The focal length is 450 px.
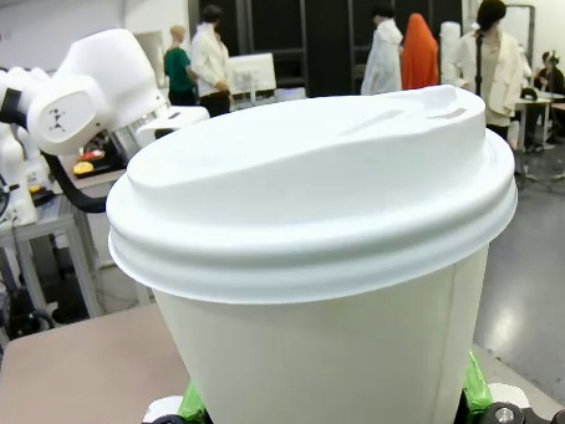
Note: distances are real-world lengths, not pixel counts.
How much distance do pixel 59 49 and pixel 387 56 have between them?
436.2 cm

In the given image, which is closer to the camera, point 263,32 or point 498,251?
point 498,251

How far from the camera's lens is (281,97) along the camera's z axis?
4.895 metres

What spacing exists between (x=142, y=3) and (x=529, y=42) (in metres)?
5.946

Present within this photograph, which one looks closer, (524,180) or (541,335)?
(541,335)

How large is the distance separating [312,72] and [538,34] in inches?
146.30

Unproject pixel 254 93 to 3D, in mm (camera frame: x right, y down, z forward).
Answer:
(-339, -1371, 5158)

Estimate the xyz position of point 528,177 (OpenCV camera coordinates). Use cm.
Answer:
(264.6, -41.0, 441.4)

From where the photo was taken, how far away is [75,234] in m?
2.016

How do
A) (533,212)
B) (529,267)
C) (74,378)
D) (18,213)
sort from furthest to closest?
(533,212) → (529,267) → (18,213) → (74,378)

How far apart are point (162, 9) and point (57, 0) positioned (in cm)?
150.5

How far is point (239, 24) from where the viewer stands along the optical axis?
6.267 metres

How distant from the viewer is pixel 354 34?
701.3 centimetres

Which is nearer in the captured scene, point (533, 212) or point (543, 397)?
point (543, 397)

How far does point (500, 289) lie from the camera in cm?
250.8

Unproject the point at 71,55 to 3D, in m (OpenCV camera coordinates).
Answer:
(-0.265, -0.196, 0.503)

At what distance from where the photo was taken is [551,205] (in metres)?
3.638

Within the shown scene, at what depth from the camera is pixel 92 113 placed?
0.498 metres

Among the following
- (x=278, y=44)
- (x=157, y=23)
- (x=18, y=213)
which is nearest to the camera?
(x=18, y=213)

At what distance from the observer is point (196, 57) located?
4.098 metres

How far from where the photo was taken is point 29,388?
26.98 inches

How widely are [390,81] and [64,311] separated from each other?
3063 mm

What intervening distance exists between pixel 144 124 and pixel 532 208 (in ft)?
12.739
